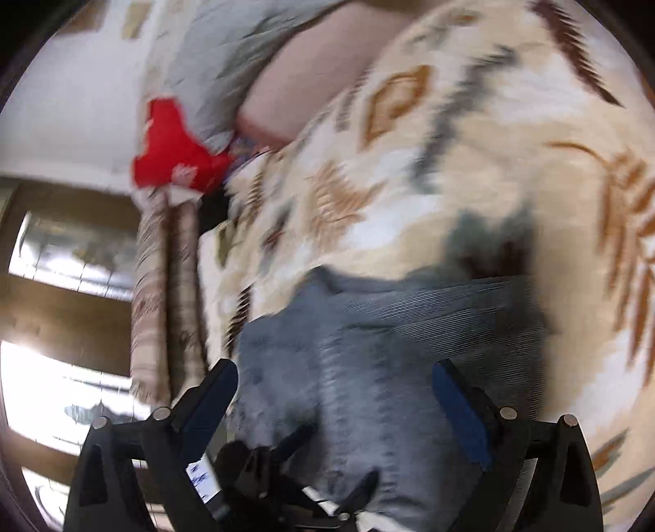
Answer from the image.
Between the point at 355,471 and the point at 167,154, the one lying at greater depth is the point at 167,154.
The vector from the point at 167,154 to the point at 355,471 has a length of 0.836 metres.
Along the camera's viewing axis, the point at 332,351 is 0.236 metres out.
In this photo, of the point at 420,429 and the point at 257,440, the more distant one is the point at 257,440.
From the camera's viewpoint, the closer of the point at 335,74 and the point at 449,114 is the point at 449,114.
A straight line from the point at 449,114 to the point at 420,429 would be 0.269 metres long.
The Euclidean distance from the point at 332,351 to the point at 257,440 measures 0.197 metres.
